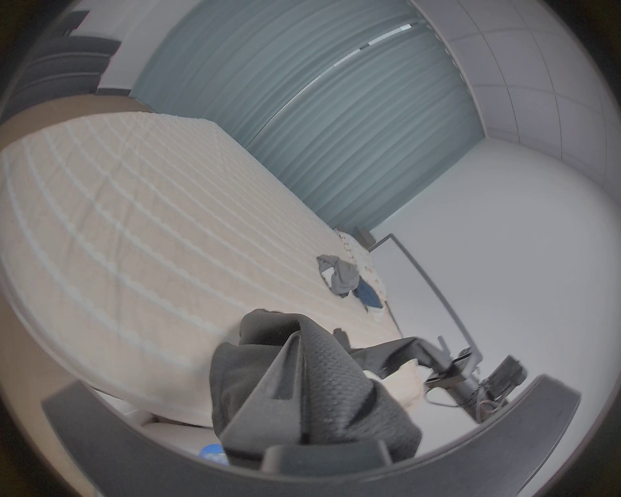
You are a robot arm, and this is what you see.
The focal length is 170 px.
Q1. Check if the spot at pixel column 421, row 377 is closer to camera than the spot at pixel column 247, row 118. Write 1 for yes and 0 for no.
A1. 1

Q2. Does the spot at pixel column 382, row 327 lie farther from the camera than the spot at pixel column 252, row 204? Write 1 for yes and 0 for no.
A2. 1

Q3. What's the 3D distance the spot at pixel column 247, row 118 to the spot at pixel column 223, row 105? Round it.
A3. 11 inches

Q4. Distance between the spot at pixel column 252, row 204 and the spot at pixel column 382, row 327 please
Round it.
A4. 40 inches

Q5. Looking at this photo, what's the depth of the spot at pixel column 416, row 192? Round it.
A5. 71 inches

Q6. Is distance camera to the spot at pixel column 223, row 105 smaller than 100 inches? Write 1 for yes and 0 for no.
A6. 1

